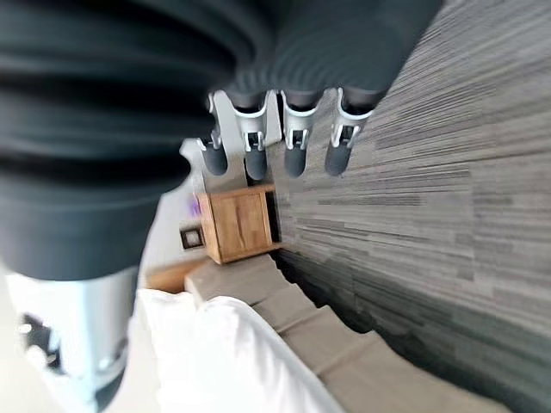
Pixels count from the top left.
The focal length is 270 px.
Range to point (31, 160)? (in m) Approximately 0.068 m
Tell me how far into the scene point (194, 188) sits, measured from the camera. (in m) Approximately 1.550 m
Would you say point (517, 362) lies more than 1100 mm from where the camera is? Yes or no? No
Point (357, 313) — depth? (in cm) Approximately 108.5 cm
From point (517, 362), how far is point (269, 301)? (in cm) Approximately 68.8 cm
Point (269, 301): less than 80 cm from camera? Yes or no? No
